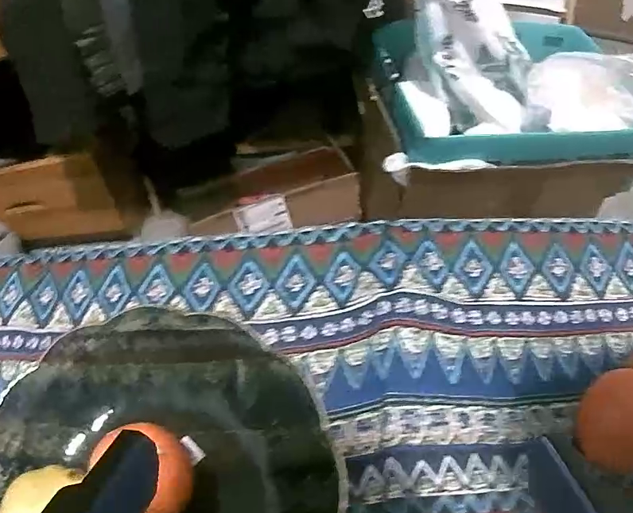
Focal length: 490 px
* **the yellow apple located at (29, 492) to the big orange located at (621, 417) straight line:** 34.9 centimetres
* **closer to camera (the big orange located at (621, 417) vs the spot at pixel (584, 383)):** The big orange located at (621, 417)
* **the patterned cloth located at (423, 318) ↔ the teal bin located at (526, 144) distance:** 29.9 centimetres
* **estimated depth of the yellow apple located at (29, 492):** 22.3 centimetres
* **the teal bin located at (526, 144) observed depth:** 49.8 centimetres
